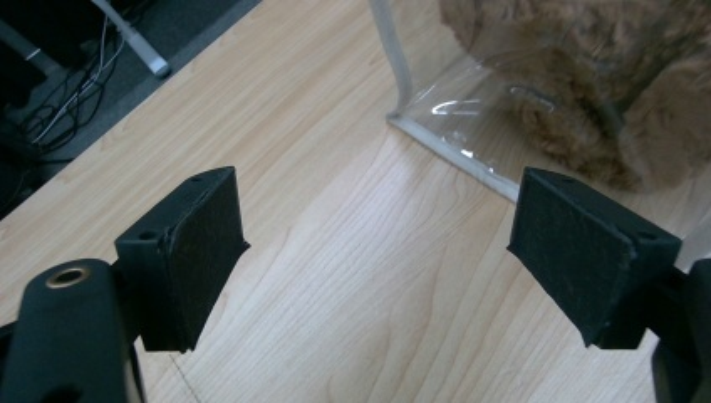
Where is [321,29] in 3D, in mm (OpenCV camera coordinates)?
(-33, -172, 363)

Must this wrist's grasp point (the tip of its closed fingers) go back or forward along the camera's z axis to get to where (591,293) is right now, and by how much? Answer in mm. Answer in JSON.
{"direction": "back", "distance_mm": 38}

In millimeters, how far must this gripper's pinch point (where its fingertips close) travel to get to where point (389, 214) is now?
142

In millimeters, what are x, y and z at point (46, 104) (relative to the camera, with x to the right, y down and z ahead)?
(-1343, -419, 1571)

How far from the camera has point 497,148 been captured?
25.5 centimetres

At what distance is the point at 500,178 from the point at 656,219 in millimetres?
89

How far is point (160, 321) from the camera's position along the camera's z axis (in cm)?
7.2

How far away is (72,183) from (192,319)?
0.362 metres

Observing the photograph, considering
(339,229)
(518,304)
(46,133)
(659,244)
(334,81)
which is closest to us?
(659,244)

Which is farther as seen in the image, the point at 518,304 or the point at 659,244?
the point at 518,304

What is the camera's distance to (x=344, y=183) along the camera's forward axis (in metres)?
0.274

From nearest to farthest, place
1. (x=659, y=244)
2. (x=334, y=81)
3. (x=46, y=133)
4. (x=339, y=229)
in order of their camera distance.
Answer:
(x=659, y=244) < (x=339, y=229) < (x=334, y=81) < (x=46, y=133)

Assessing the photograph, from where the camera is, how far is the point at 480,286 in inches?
8.59

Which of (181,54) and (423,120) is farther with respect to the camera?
(181,54)

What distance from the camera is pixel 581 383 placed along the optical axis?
185 mm

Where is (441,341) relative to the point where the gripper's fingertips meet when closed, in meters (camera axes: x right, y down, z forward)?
(0.040, 0.075, 0.097)

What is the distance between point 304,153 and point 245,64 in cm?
14.0

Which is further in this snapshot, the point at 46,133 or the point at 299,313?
the point at 46,133

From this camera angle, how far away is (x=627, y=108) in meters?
0.176

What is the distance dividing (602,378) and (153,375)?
269 mm

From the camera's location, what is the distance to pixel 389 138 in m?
0.283

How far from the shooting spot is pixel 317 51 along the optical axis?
13.77 inches

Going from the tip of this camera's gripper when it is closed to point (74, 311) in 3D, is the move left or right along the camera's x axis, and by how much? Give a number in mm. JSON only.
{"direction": "left", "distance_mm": 56}

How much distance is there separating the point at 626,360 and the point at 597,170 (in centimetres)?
10.6

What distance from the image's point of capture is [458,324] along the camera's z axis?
0.695ft

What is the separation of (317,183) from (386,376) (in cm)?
14.3

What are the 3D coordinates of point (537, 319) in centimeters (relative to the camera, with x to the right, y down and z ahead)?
(10.3, 6.7, 20.3)
